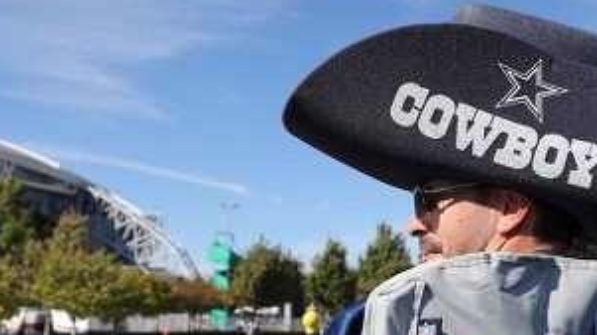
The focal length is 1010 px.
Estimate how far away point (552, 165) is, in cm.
123.1
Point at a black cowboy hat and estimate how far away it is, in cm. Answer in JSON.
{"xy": [530, 129], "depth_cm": 123.4}
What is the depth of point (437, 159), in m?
1.25
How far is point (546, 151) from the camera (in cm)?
123.4
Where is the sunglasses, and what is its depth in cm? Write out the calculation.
Location: (435, 197)
Edge pixels: (415, 205), (478, 183)
Size in pixels = √((478 − 415)² + (205 − 183)²) = 67 px
Physical size ≈ 8.8 cm
Depth = focal length × physical size / size in pixels = 1010 × 8.8 / 67 = 132.7 cm
